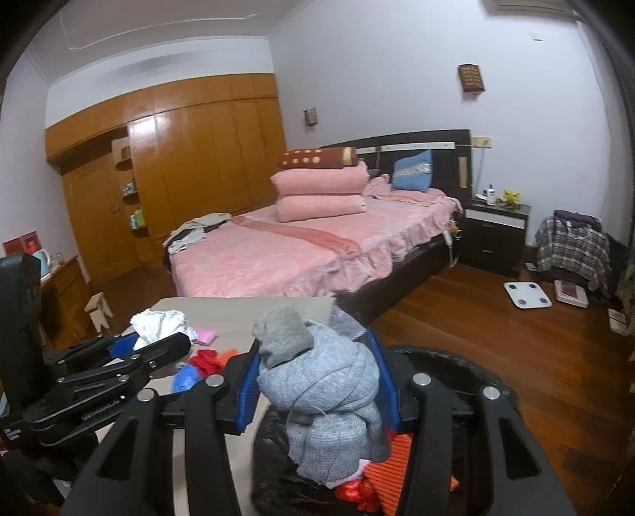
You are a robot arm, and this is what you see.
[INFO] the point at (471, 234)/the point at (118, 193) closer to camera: the point at (471, 234)
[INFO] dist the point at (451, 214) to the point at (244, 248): 1.4 m
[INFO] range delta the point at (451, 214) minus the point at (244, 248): 0.3 m
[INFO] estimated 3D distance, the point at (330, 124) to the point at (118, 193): 3.2 m
